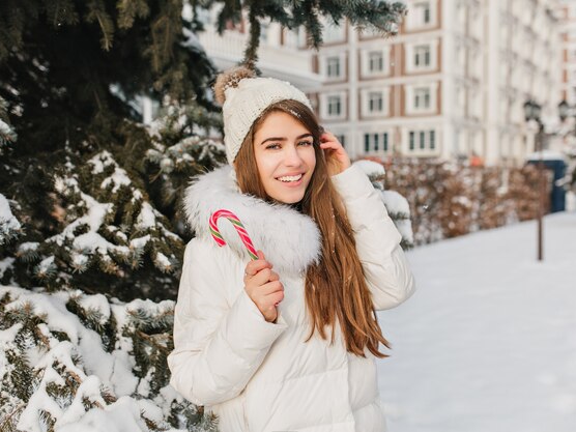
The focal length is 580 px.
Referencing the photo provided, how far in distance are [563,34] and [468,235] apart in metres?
56.8

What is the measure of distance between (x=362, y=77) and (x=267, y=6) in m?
37.5

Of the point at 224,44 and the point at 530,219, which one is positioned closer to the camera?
the point at 224,44

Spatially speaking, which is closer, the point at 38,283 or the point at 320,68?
the point at 38,283

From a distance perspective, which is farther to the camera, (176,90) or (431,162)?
(431,162)

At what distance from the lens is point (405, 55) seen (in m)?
37.0

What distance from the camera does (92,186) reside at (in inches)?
90.1

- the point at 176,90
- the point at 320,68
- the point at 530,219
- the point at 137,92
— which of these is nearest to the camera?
the point at 176,90

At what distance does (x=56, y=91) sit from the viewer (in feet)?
9.00

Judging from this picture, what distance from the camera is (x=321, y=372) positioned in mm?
1592

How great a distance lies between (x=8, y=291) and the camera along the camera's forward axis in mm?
1953

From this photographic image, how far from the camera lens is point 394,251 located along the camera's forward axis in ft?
5.72

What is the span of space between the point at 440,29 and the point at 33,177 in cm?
3629

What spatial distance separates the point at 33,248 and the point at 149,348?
537 millimetres

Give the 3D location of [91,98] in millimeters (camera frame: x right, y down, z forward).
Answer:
(-895, -534, 2647)

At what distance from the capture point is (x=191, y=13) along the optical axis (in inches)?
139

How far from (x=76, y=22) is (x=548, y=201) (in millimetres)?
25366

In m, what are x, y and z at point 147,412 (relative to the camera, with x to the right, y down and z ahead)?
(-0.42, 0.59, 1.73)

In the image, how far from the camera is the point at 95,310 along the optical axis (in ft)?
6.56

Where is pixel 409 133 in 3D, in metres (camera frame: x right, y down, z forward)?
(7.86, -5.35, 37.33)

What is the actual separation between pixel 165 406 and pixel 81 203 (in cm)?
83

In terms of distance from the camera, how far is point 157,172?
242 cm

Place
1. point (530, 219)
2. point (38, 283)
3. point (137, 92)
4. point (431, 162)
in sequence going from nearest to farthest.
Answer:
point (38, 283)
point (137, 92)
point (431, 162)
point (530, 219)
